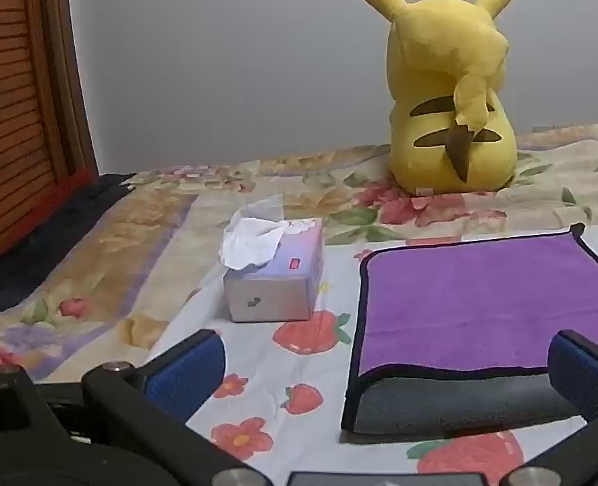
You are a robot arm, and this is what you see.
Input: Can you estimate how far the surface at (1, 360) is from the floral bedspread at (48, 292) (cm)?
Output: ~17.8 cm
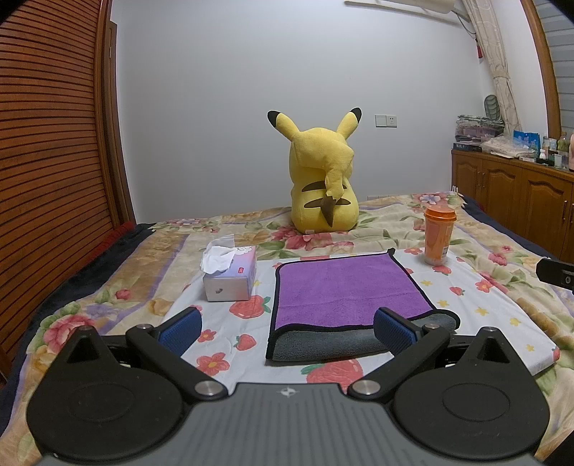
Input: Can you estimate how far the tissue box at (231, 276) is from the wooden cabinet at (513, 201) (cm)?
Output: ~162.7 cm
